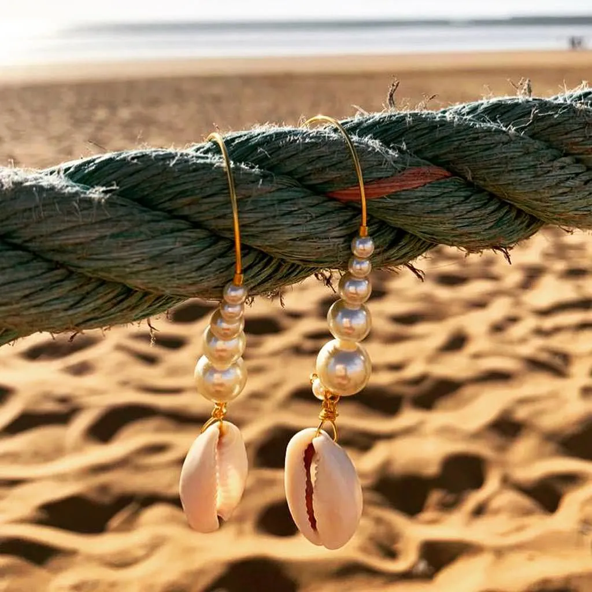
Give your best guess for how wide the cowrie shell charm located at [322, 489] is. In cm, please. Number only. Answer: 1.3
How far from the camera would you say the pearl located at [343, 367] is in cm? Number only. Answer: 18.0
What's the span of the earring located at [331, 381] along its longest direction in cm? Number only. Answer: 7.2
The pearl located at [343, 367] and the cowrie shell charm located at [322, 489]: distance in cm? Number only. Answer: 2.1
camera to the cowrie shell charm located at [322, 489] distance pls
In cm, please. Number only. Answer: 18.1
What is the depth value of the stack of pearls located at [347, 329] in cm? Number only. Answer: 17.9
